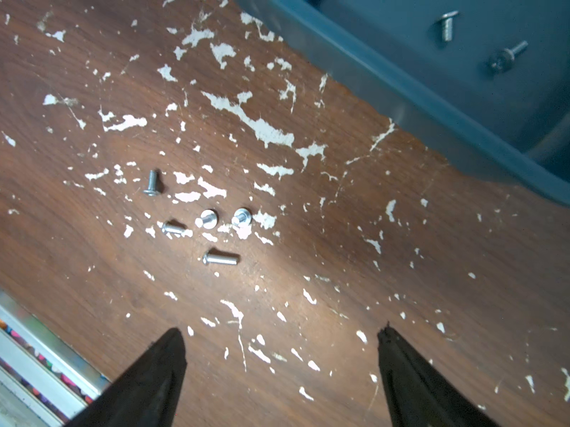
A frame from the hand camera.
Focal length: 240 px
### the depth at pixel [174, 332]?
9.3 cm.

### the depth at pixel [487, 68]?
13.2 cm.

### the depth at pixel [320, 240]?
15.7 cm.

### the depth at pixel [343, 385]?
16.5 cm.

### the depth at pixel [96, 98]?
16.7 cm.

### the depth at pixel [298, 247]?
15.9 cm.

